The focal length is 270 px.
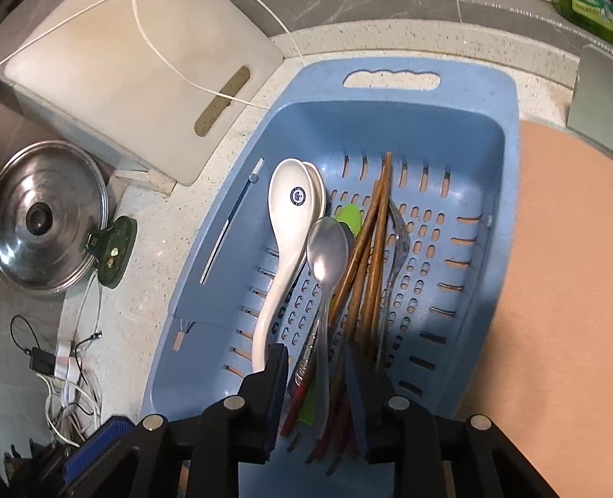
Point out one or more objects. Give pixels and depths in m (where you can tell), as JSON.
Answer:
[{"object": "white ceramic spoon", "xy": [291, 222], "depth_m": 0.211}, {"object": "blue slotted basket", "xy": [504, 108], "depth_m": 0.115}, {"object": "green utensil", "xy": [350, 220]}, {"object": "pot lid", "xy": [46, 218]}, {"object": "tan mat", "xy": [579, 284]}, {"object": "metal spoon", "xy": [327, 249], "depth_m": 0.192}]

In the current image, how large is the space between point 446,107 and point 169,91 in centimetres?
32.4

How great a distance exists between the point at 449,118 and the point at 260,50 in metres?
0.360

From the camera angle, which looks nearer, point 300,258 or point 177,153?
point 300,258

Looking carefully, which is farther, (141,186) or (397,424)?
(141,186)

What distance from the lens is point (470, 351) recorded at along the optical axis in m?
0.087

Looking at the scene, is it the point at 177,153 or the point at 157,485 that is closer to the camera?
the point at 157,485

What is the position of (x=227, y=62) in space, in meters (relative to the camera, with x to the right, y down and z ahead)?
(-0.118, -0.281, 0.323)

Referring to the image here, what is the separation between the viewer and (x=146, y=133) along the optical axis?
280 mm

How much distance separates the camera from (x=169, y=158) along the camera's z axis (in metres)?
0.315

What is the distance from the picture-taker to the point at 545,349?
105 millimetres

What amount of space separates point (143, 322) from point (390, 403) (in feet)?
1.141

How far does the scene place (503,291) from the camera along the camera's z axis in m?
0.134

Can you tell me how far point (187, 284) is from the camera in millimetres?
173

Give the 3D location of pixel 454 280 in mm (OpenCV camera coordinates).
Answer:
(99, 19, 162)

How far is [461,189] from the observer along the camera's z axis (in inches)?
7.07

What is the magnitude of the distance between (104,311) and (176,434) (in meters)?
0.456

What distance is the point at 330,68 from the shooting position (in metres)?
0.196
